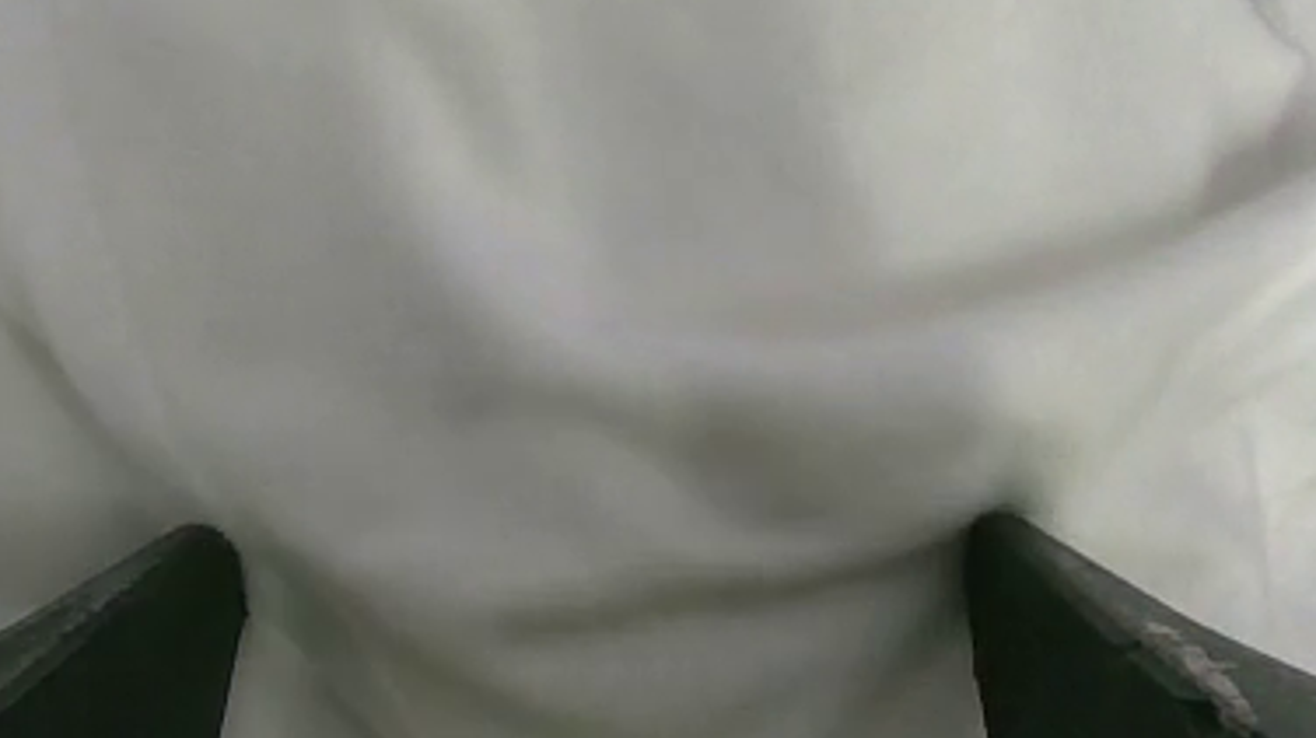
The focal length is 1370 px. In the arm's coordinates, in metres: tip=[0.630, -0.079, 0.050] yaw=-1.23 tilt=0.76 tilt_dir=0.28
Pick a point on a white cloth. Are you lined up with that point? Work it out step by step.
White cloth: at (551, 85)
Spot straight below the gripper: (594, 547)
Error right in the image ≈ -0.005 m
Error up in the image ≈ 0.048 m
Image right, in the arm's axes = (cos(yaw), sin(yaw)) = (cos(-1.23), sin(-1.23)) = (0.334, -0.942)
Image up, in the arm's axes = (-sin(yaw), cos(yaw)) = (0.942, 0.334)
Move = error right · image right + error up · image up = -0.005 · (0.334, -0.942) + 0.048 · (0.942, 0.334) = (0.044, 0.021) m
Target = tip + move = (0.630, -0.079) + (0.044, 0.021) = (0.674, -0.058) m
Distance to move = √(0.044² + 0.021²) = 0.049 m
Lined up (within 0.02 m)? 0.049 ≥ 0.02, so no
